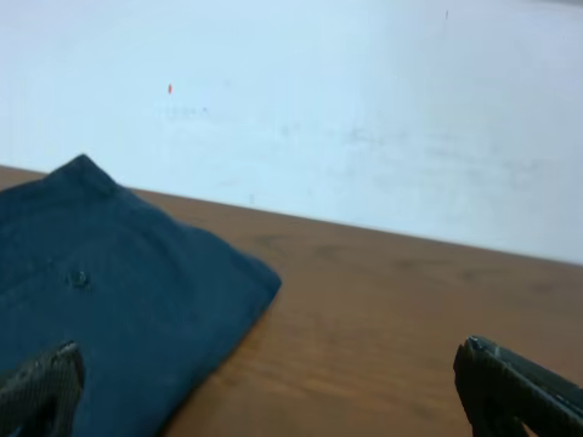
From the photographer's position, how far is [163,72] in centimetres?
56.5

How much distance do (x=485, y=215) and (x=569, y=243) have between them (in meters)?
0.145

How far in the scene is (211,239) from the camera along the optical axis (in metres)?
0.396

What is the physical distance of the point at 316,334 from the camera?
1.318 ft

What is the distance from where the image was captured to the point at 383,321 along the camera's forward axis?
0.440 m

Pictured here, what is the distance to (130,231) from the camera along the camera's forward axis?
35.0cm

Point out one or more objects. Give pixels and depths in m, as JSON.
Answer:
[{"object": "small button", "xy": [78, 279], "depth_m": 0.281}]

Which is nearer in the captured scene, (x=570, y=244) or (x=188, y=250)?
(x=188, y=250)

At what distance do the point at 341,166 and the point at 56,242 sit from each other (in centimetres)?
41.5

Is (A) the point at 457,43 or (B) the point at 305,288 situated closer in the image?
(B) the point at 305,288

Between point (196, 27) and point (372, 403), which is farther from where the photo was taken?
point (196, 27)

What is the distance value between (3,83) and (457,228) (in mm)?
747

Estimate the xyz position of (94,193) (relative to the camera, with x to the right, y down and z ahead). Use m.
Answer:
(-0.193, -0.024, 0.375)

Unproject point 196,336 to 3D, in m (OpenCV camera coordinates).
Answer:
(-0.075, 0.093, 0.306)

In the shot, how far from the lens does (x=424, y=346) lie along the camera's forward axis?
416mm

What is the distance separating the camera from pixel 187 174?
624 mm

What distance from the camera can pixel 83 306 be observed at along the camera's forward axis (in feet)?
0.882

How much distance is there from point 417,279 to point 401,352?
0.500ft
